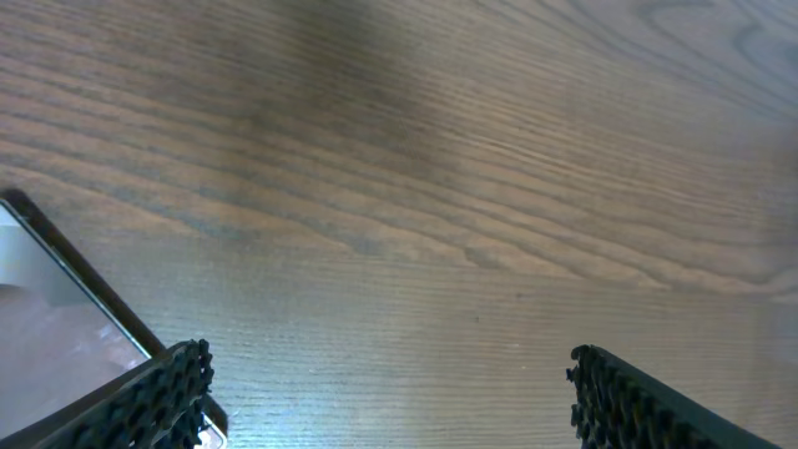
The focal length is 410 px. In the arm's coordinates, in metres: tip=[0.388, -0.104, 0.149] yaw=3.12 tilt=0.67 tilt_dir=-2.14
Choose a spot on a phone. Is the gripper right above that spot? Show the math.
Phone: at (76, 338)
Spot straight below the gripper: (300, 306)
Offset right in the picture ~ -0.106 m
Offset up in the picture ~ -0.012 m
Picture right, in the arm's axes = (cos(yaw), sin(yaw)) = (cos(3.12), sin(3.12)) = (-1.000, 0.022)
Picture up, in the arm's axes = (-sin(yaw), cos(yaw)) = (-0.022, -1.000)
Move = offset right * picture right + offset up * picture up = -0.106 * (-1.000, 0.022) + (-0.012) * (-0.022, -1.000) = (0.106, 0.010) m
New position = tip + move = (0.388, -0.104) + (0.106, 0.010) = (0.494, -0.094) m
Length of the move = sqrt(0.106**2 + 0.010**2) = 0.106 m
Lined up (within 0.02 m)? 0.106 >= 0.02, so no
